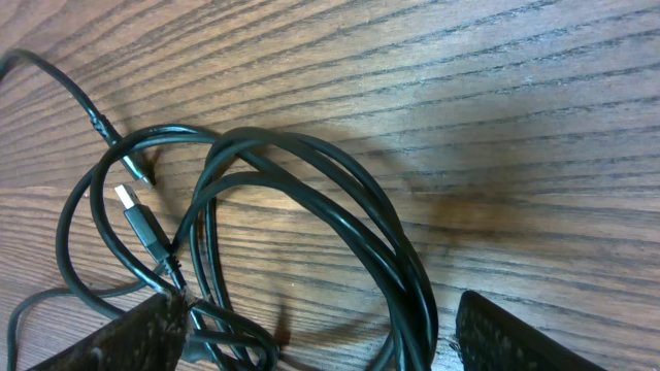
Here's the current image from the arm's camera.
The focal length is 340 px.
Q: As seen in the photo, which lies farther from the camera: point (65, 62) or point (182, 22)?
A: point (65, 62)
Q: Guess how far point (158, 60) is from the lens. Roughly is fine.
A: roughly 163 mm
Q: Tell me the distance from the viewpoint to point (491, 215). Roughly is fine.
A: roughly 116 mm
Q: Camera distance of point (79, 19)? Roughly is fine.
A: roughly 180 mm
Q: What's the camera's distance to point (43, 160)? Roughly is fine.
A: roughly 213 mm
